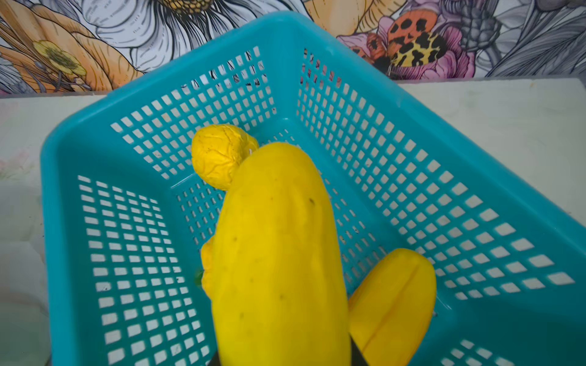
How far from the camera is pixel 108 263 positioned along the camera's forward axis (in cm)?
15.0

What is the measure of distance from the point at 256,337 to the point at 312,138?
0.230m

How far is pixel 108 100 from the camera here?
18.7 centimetres

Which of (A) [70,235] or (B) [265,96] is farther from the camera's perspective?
(B) [265,96]

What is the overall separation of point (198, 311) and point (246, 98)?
22.0cm

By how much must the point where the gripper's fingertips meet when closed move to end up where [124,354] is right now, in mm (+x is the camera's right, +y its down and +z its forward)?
(-98, 41, 30)

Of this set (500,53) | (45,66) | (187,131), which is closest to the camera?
(187,131)

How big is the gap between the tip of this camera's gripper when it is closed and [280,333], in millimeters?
34

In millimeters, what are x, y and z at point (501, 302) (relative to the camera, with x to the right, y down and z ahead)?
(150, 71, 143)

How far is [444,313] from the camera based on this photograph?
181 millimetres

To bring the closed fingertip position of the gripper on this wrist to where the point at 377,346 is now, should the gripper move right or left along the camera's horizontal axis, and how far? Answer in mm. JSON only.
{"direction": "right", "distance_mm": 63}

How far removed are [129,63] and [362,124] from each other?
396 millimetres

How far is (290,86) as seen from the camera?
25.3cm

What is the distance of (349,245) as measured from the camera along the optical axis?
8.43 inches

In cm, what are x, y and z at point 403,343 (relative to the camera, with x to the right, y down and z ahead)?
(8.0, 9.6, 14.0)

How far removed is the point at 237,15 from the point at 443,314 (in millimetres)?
388

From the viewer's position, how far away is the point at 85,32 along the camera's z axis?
306 mm

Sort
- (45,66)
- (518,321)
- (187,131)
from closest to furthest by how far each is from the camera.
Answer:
(518,321) → (187,131) → (45,66)

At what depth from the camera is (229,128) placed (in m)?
0.212

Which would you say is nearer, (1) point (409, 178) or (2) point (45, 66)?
(1) point (409, 178)

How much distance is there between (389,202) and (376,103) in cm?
8.5

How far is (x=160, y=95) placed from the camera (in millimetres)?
202

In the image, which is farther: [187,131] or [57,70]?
[57,70]

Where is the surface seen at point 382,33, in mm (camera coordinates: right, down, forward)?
(127, -199, 271)

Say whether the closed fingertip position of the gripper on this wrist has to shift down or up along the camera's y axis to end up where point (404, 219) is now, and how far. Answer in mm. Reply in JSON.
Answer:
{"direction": "up", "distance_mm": 28}

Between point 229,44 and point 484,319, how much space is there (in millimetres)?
315

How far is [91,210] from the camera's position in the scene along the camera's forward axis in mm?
164
